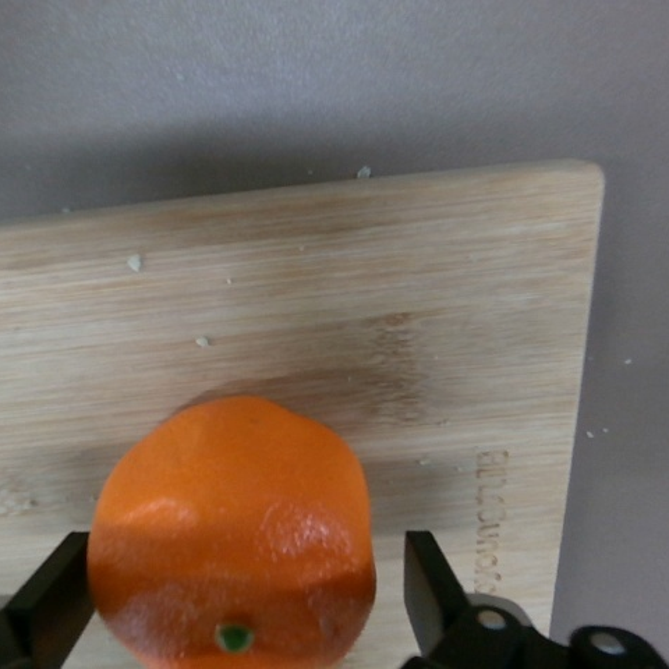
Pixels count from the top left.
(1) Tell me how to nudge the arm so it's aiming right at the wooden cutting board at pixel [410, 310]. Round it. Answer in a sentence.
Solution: Shift it 4 cm to the right and 7 cm up.
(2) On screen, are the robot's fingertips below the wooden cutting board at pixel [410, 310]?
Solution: Yes.
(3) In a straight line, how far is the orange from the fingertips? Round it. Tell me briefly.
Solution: About 5 cm.
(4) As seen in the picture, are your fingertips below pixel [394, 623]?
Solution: No.
